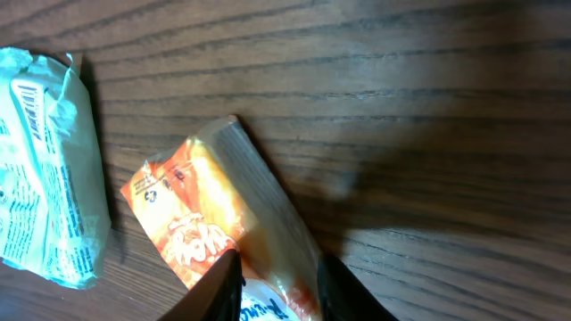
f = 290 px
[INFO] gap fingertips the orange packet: 31 millimeters
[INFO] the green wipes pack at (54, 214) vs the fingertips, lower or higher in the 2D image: higher
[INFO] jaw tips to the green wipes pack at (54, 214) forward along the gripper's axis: 47 millimeters
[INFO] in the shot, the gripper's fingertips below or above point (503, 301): above
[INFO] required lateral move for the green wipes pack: left
